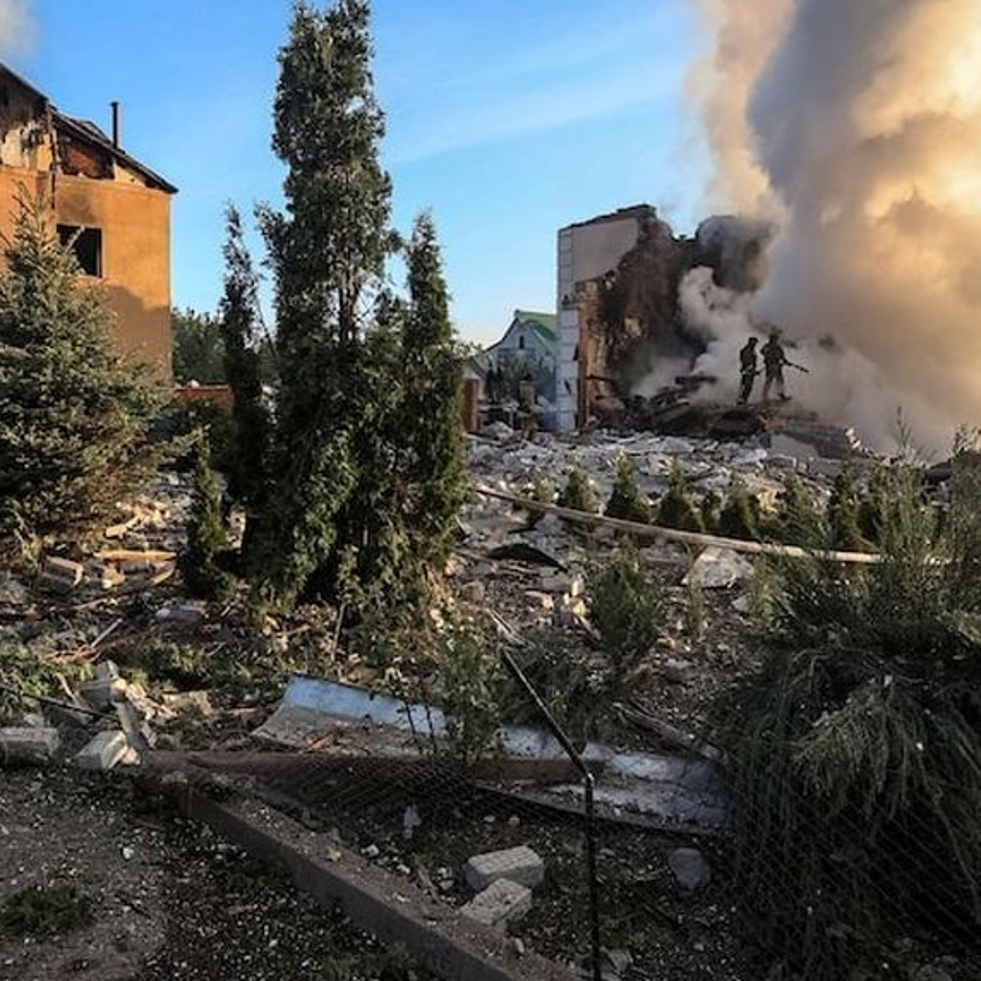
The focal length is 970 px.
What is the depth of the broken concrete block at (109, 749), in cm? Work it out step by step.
Opposite edges: (73, 763), (131, 742)
Physical size ≈ 26.8 cm
Size in the image = sqrt((131 - 73)^2 + (763 - 742)^2) = 62 px
Depth = focal length * physical size / size in the image = 970 * 26.8 / 62 = 419.3 cm
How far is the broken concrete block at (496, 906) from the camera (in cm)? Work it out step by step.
Opposite edges: (477, 924), (522, 884)
Physical size ≈ 19.3 cm
Size in the image = sqrt((522 - 477)^2 + (924 - 884)^2) = 60 px
Depth = focal length * physical size / size in the image = 970 * 19.3 / 60 = 312.0 cm
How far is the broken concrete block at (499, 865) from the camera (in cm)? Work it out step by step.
Opposite edges: (463, 869), (545, 866)
Physical size ≈ 27.9 cm
Size in the image = sqrt((545 - 463)^2 + (869 - 866)^2) = 82 px
Depth = focal length * physical size / size in the image = 970 * 27.9 / 82 = 330.0 cm
